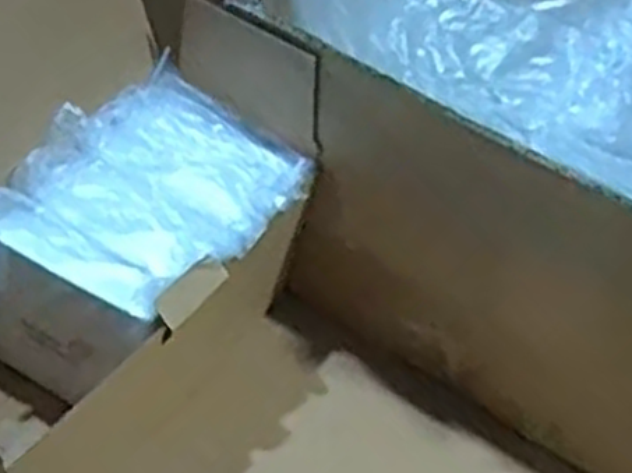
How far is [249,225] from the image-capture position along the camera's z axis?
429 mm

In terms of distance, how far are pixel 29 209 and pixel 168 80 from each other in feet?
0.354

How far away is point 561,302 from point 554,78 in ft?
0.356

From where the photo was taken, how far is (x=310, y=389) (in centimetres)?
50.5

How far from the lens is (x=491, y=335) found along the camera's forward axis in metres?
0.501

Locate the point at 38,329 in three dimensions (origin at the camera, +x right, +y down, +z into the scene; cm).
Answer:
(-12.2, 4.1, 43.6)

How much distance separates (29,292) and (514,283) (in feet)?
0.726

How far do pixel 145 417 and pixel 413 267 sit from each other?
14.5cm

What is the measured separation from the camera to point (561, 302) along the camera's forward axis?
487mm

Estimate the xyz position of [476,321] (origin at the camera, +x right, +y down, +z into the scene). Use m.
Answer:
(0.074, 0.040, 0.500)

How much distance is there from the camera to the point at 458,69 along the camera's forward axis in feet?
1.648

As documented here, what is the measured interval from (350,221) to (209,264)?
0.098 metres

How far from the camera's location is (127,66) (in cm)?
47.0

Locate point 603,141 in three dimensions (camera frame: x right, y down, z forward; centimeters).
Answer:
(12.3, -4.2, 46.9)

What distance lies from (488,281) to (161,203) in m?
0.160

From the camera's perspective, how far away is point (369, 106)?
454mm

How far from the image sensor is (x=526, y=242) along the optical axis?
47.9cm

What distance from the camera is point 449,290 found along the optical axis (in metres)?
0.497
